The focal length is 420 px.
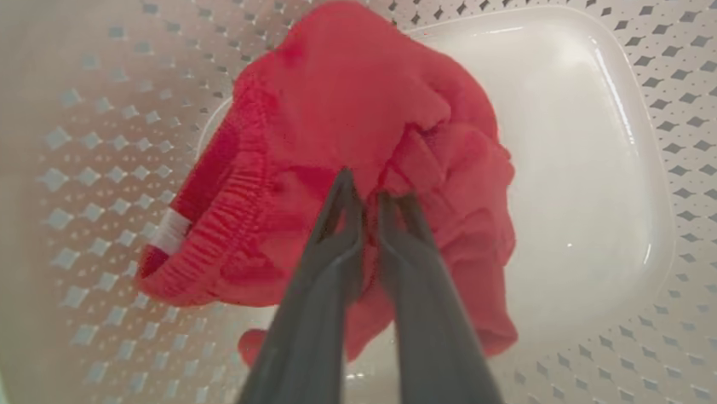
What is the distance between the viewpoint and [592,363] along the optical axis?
222mm

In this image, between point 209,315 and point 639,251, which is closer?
point 209,315

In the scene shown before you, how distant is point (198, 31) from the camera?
0.522ft

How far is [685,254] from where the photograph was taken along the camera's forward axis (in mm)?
233

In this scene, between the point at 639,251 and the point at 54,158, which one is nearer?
the point at 54,158

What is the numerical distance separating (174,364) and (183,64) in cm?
11.7

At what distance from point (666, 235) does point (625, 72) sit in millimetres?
99

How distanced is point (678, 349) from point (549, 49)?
169mm

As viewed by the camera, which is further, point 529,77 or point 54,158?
point 529,77

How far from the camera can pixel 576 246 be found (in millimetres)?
248

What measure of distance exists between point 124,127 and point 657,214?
0.28 metres

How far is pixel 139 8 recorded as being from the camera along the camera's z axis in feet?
0.44

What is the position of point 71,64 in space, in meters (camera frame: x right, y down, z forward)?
(-0.088, -0.042, 0.128)

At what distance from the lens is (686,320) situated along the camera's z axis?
21.5 cm

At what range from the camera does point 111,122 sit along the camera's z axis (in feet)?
0.50

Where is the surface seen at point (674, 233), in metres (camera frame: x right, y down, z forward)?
(0.183, 0.019, 0.237)

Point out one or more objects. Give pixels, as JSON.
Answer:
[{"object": "clothes", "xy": [349, 95]}, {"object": "gathered elastic band", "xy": [221, 223]}]

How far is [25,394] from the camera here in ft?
0.38
